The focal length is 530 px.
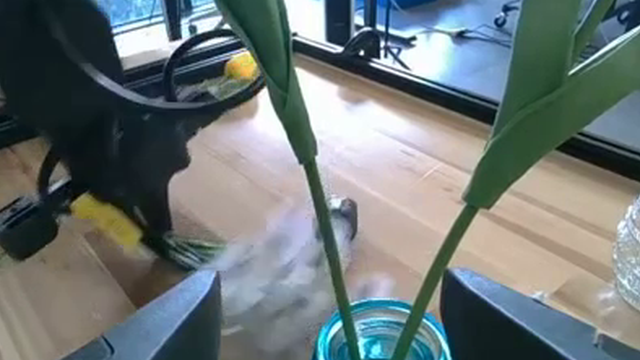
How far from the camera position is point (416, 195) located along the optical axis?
0.476 metres

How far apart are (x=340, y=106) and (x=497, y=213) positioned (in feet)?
0.834

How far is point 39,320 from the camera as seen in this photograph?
0.358 meters

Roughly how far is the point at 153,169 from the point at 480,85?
280.7 centimetres

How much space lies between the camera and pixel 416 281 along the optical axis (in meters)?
0.385

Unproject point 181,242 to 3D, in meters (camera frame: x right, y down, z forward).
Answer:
(-0.111, 0.050, 0.415)

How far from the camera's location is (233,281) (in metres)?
0.370

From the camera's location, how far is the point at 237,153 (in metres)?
0.550

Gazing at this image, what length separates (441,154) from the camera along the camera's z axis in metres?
0.536

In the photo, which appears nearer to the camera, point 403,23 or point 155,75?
point 155,75

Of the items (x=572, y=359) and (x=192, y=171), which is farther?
(x=192, y=171)

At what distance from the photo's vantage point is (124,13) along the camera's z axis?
10.862 ft

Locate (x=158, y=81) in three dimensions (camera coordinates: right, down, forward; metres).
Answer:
(-0.211, -0.128, 0.683)

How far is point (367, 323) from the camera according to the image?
7.36 inches

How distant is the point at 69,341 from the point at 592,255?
14.99 inches

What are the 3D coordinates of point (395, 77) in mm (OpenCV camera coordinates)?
(94, -129, 678)

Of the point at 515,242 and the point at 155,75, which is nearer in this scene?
the point at 515,242

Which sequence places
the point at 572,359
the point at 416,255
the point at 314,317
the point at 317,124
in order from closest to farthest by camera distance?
the point at 572,359 < the point at 314,317 < the point at 416,255 < the point at 317,124

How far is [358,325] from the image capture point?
188mm

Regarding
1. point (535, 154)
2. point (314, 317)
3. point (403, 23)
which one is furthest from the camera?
point (403, 23)

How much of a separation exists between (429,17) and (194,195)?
375.0cm

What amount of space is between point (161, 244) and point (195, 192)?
0.331 ft

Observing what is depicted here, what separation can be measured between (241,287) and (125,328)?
294mm
